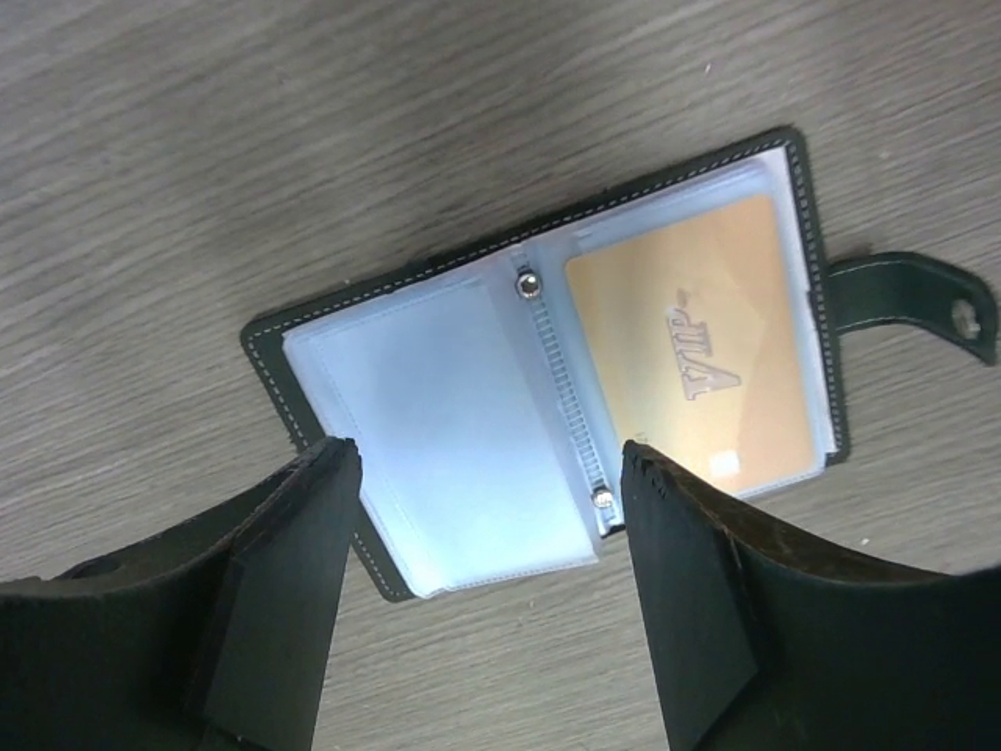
> Give the horizontal direction the yellow card has to move in to be centred in the image.
left
> Is the yellow card narrow enough to fit in the gripper, which opens to 4 cm? Write 1 for yes and 0 for no.
0
> The yellow card stays put; if you carried the card holder at column 480, row 371 there, would you move it right or left across the image?
right
